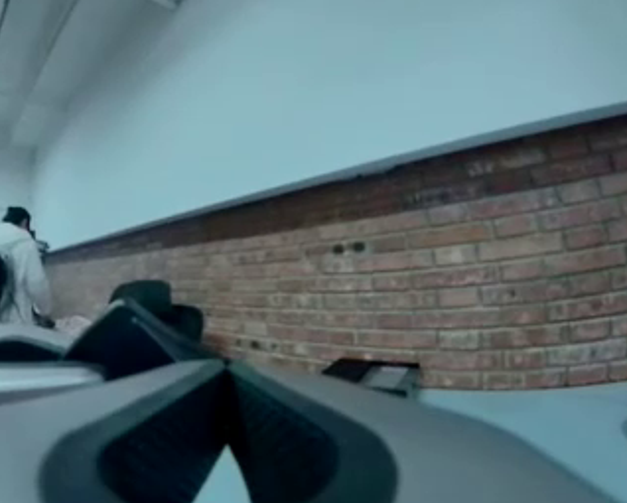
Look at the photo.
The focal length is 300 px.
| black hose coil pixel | Not in the image. |
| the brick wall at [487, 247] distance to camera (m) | 0.79 |
